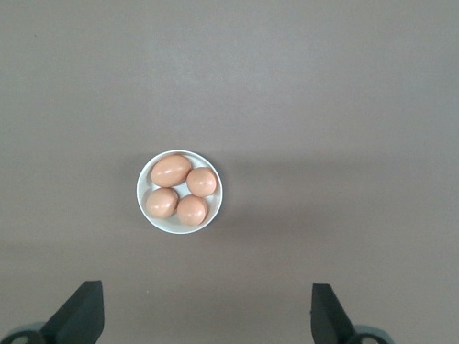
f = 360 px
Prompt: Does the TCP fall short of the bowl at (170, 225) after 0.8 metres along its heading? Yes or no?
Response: no

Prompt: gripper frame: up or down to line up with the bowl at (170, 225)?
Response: In the gripper frame, pointing straight at the bowl at (170, 225) requires the gripper to move down.

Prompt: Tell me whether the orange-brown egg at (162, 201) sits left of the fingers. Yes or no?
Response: yes

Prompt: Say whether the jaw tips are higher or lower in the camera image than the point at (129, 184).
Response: In the camera image, the jaw tips appear lower than the point at (129, 184).

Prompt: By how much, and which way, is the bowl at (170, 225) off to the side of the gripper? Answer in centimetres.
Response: 8 centimetres to the left to line up with the bowl at (170, 225).

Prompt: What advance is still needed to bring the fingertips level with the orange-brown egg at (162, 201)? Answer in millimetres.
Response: Around 326 millimetres to go.

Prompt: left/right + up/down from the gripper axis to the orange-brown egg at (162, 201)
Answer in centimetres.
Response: To center the orange-brown egg at (162, 201) on the tool axis, the gripper moves 9 centimetres to the left and 3 centimetres down.

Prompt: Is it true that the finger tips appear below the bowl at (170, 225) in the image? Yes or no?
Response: Yes.

